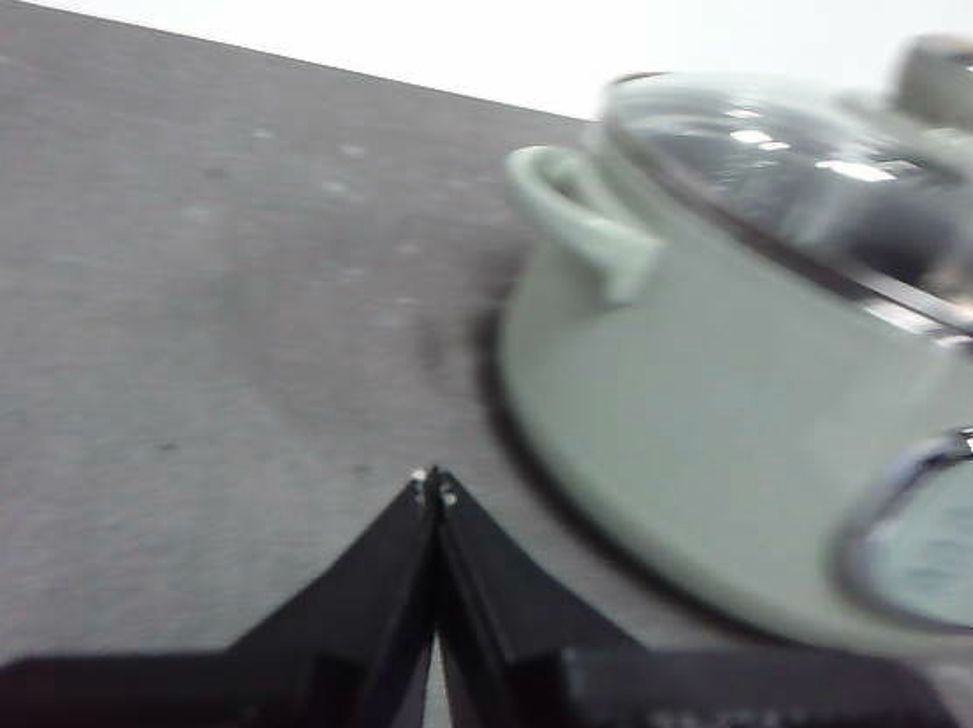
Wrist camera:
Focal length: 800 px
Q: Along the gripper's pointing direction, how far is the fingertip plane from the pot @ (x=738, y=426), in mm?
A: 108 mm
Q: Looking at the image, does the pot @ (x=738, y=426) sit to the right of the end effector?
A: yes
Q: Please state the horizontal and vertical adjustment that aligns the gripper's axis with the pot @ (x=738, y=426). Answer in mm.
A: right by 94 mm, down by 41 mm
